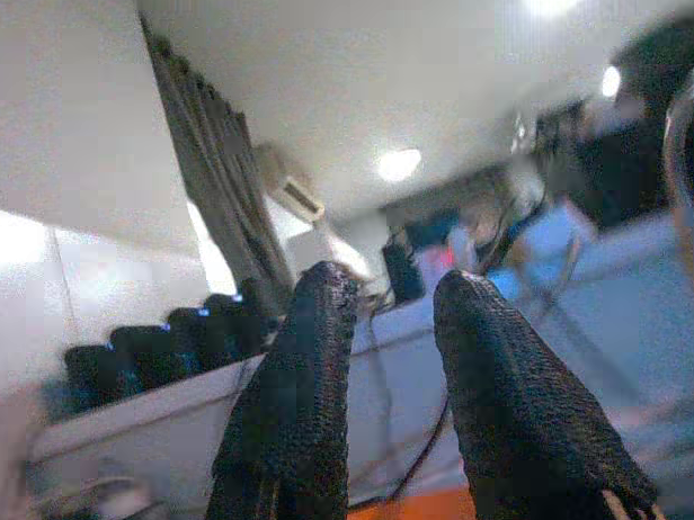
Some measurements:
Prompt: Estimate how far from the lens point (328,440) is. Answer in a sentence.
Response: The z-distance from the camera to point (328,440) is 6.3 centimetres.

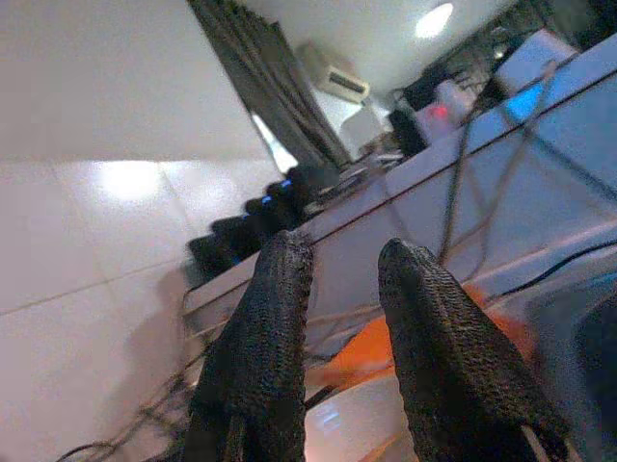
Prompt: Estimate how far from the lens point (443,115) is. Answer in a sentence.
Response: The z-distance from the camera to point (443,115) is 54.4 centimetres.

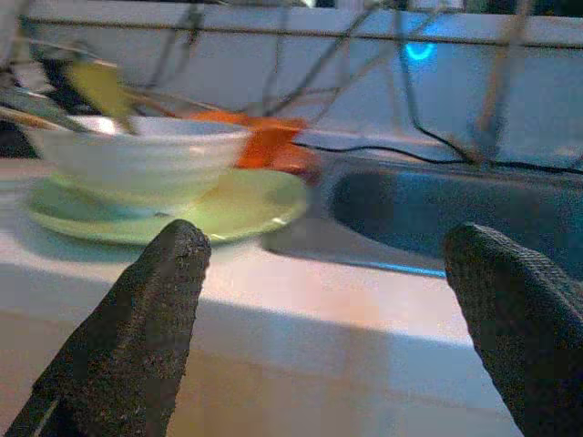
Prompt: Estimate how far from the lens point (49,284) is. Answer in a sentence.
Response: The z-distance from the camera to point (49,284) is 19.8 centimetres.

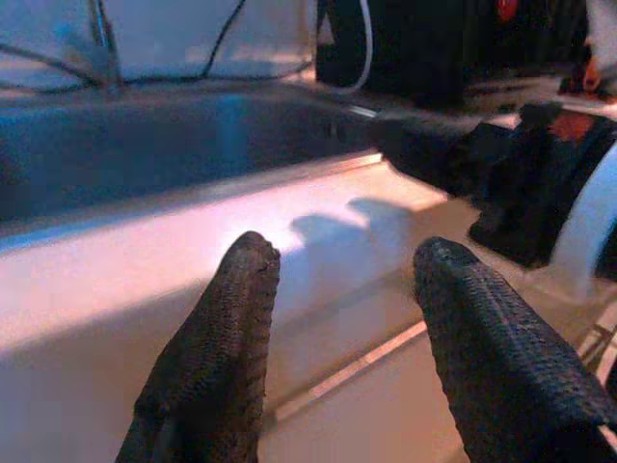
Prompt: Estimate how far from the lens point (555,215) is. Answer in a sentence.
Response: The z-distance from the camera to point (555,215) is 12.4 centimetres.

